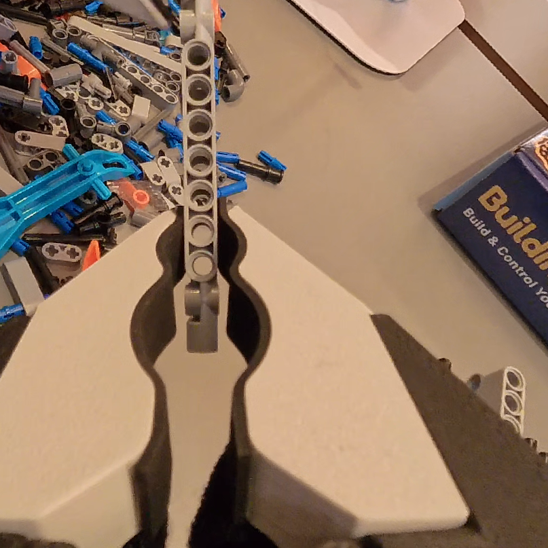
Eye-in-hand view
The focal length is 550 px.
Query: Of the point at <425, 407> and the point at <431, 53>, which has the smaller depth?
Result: point at <425, 407>
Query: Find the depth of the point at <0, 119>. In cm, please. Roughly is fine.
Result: 22
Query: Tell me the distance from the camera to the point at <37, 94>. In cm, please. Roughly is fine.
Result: 22
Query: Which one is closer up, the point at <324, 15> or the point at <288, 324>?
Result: point at <288, 324>
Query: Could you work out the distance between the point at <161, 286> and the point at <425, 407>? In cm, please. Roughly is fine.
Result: 5
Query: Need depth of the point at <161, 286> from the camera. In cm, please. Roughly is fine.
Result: 10
